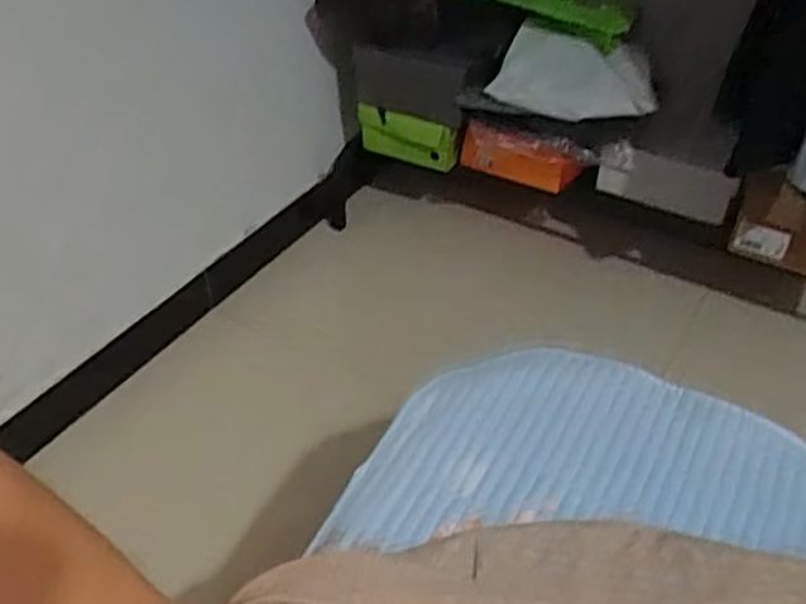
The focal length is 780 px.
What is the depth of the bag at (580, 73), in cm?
123.9
